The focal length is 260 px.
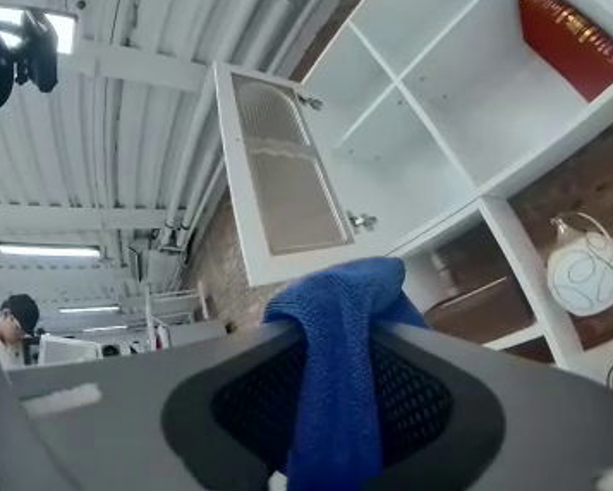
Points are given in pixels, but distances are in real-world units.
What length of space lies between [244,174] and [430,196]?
0.540 metres

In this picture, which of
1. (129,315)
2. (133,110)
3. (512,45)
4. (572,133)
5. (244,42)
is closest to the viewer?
(572,133)

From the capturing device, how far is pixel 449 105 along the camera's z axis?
0.592 m

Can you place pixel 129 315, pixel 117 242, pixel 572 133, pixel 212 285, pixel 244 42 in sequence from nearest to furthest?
pixel 572 133, pixel 244 42, pixel 212 285, pixel 117 242, pixel 129 315

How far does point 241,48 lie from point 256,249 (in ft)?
4.237

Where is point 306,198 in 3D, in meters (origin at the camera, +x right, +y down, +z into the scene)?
(-0.001, -0.107, 0.583)

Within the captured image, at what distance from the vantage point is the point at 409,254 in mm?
594

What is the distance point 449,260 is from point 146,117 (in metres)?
2.272

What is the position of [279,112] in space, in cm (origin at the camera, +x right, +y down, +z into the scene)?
(-8.6, -37.1, 67.2)

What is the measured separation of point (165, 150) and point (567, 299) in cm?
270.4

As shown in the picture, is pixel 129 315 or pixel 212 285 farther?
pixel 129 315

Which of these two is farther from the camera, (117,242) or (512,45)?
(117,242)

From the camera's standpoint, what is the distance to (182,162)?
1828 mm

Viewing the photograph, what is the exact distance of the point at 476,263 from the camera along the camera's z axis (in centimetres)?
68.0

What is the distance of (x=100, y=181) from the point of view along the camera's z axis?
2258 mm

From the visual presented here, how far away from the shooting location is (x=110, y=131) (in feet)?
5.741

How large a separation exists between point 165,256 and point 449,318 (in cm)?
377.4

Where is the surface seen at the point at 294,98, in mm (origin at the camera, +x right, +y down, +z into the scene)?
(-48, -462, 740)

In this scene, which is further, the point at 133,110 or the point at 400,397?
the point at 133,110

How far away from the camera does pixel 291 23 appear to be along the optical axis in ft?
3.499

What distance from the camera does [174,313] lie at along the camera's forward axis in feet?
10.508

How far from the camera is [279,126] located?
64.8cm

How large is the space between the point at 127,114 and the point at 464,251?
2360 millimetres
